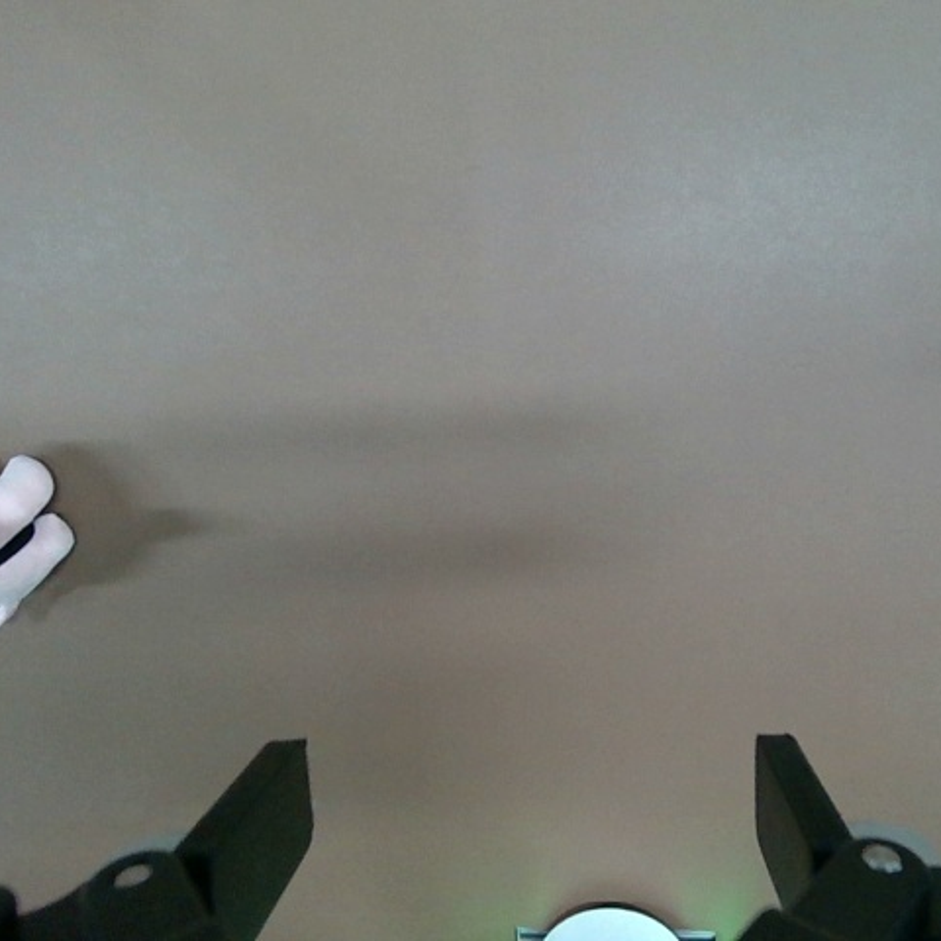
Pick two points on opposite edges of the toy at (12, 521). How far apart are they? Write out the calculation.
True span ≈ 13.2 cm
Edge pixels: (12, 459), (12, 614)
Apparent span = 614 − 459 = 155 px
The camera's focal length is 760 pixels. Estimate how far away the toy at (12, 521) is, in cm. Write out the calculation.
Distance from the camera = focal length × true span / apparent span = 760 × 13.2 / 155 = 64.7 cm
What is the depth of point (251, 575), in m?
0.641
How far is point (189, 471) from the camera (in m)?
0.624
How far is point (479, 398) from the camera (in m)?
0.597
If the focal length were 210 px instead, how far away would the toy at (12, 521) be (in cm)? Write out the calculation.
Distance from the camera = focal length × true span / apparent span = 210 × 13.2 / 155 = 17.9 cm
